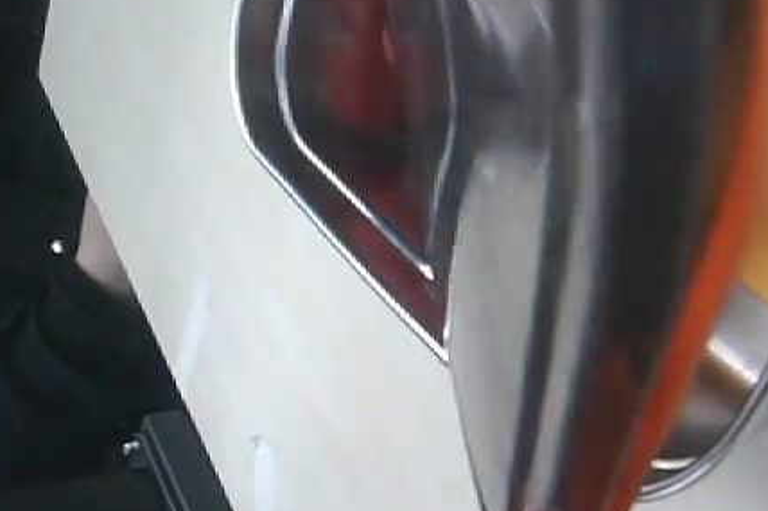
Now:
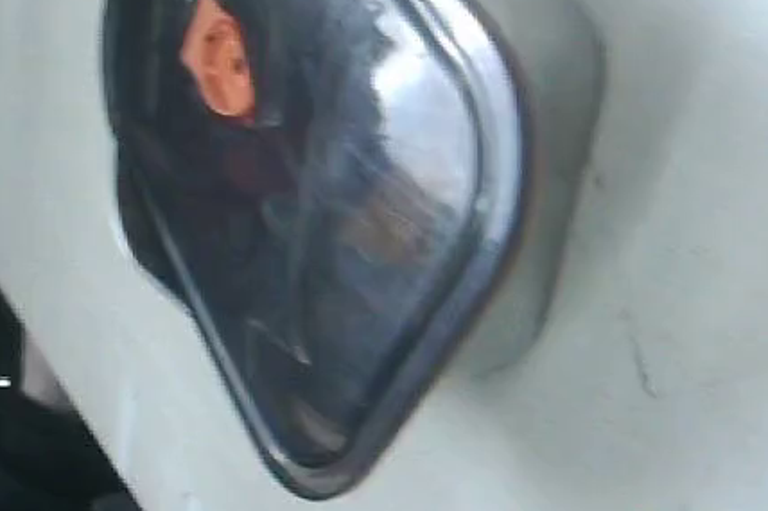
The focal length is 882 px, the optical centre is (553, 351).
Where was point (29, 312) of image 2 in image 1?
[99, 181]
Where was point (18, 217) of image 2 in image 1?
[101, 69]
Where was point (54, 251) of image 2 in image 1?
[138, 116]
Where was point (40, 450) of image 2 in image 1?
[89, 335]
